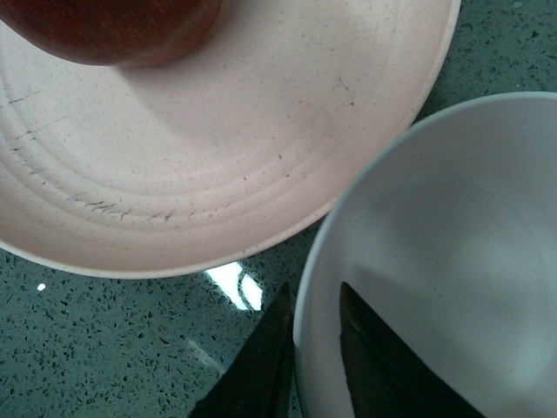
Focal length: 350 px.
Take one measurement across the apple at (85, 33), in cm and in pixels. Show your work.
Actual size: about 6.9 cm
Edges: (18, 33), (207, 33)
Size in the image = 207 - 18 = 189 px
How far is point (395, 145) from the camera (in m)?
0.088
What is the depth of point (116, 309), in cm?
15.0
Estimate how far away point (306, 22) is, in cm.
14.6
